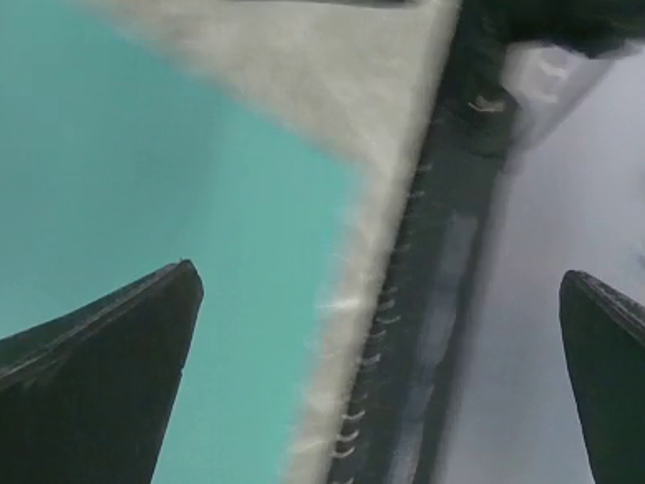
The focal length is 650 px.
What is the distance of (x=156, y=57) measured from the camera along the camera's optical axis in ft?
1.047

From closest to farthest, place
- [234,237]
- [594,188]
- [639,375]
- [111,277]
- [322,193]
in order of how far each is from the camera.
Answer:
1. [639,375]
2. [111,277]
3. [234,237]
4. [322,193]
5. [594,188]

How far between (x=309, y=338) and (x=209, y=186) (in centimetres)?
12.0

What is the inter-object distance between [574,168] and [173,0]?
1.512 ft

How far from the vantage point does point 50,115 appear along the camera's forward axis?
0.289 meters

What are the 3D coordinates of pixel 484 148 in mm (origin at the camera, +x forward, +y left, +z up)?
(511, -132, 76)

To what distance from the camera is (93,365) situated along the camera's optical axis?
10.7cm

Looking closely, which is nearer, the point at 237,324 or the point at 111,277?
the point at 111,277

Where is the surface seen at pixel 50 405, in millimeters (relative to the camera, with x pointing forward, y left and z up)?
(96, 37, -22)

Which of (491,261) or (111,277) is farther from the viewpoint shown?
(491,261)

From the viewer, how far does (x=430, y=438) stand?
1.657 feet

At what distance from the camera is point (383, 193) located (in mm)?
444

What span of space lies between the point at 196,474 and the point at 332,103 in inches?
8.89

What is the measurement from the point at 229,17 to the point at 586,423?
287 mm

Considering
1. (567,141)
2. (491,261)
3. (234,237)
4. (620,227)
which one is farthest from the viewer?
(620,227)

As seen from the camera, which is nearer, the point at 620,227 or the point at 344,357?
the point at 344,357

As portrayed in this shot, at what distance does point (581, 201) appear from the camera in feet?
2.150

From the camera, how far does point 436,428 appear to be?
509mm

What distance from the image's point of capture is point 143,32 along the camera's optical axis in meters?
0.314

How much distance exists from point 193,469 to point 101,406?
27.0cm

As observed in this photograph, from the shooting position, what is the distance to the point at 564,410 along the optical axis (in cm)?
67.4

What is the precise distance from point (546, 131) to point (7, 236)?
1.540 ft

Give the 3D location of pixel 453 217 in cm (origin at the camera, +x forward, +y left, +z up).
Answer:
(49.7, -10.2, 1.9)
